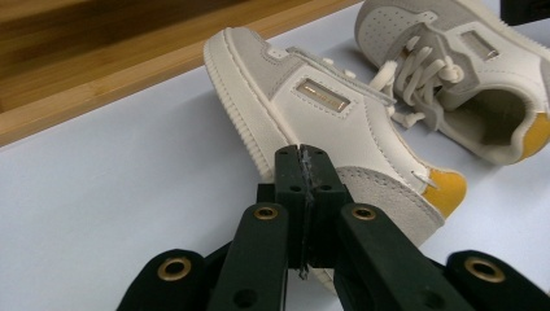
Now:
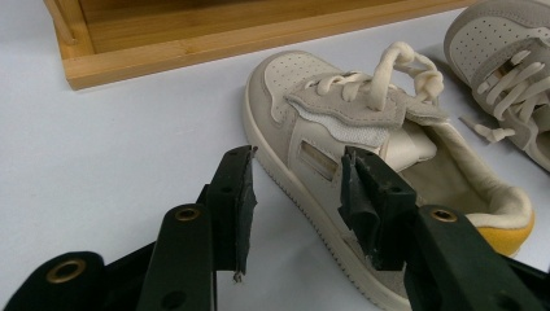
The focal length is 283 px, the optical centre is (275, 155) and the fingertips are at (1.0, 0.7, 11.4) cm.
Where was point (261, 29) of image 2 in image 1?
[173, 54]
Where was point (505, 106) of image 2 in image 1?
[411, 91]
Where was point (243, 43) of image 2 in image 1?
[156, 72]
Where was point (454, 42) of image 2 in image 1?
[361, 34]
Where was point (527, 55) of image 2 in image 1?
[417, 40]
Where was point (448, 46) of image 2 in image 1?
[357, 38]
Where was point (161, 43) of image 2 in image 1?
[70, 89]
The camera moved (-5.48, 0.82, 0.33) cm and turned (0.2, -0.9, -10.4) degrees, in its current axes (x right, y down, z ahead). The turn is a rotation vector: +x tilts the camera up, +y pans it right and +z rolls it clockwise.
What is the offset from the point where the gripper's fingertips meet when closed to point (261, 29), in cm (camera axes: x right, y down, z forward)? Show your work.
Same point in image 1: (173, 54)
Lens distortion: small
With the camera's turn undone = (173, 54) rotated by (-0.2, 0.9, 10.4) degrees = (198, 39)
Parallax in x = 198 - 261 = -63 px
Pixels from centre = 198 - 275 = -77 px
Depth = (focal length · move right - pixels from centre · move ahead) / parallax = (283 · (-5.48) - (-77) · 0.33) / (-63) = (-1550.84 - (-25.41)) / (-63) = -1525.43 / (-63) = 24.2 cm
Right of the camera ≈ -1.2 cm
Down from the camera ≈ -10.9 cm
From the fingertips = (right, down, depth) - fingertips = (-1.2, -10.9, 24.2) - (1.0, 0.7, 11.4) = (-2.2, -11.6, 12.8) cm
Between the fingers? no
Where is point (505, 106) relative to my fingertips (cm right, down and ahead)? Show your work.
Same point in image 1: (411, 91)
Lens distortion: small
With the camera's turn undone = (411, 91) rotated by (-0.2, 0.9, 10.4) degrees = (426, 118)
Parallax in x = 426 - 505 = -79 px
Pixels from centre = 426 - 275 = 151 px
Depth = (focal length · move right - pixels from centre · move ahead) / parallax = (283 · (-5.48) - 151 · 0.33) / (-79) = (-1550.84 - 49.83) / (-79) = -1600.67 / (-79) = 20.3 cm
Right of the camera ≈ 16.7 cm
Down from the camera ≈ -3.6 cm
From the fingertips = (right, down, depth) - fingertips = (16.7, -3.6, 20.3) - (1.0, 0.7, 11.4) = (15.7, -4.3, 8.9) cm
Between the fingers? no
